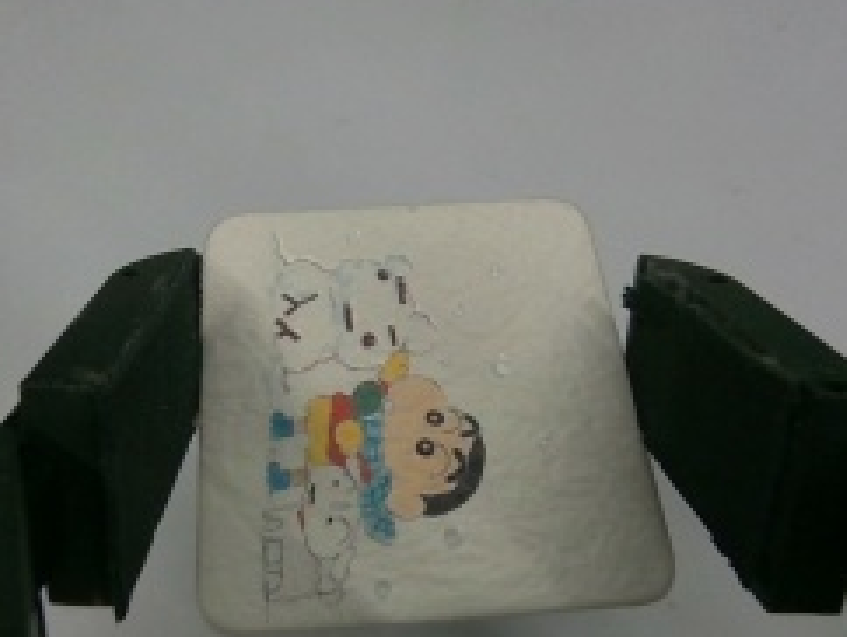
How wide is the small square coaster, for grasping purposes? Give it in cm. -> 5.0 cm
How far away from the viewer does the small square coaster sit? Give it in cm. -> 8.4 cm
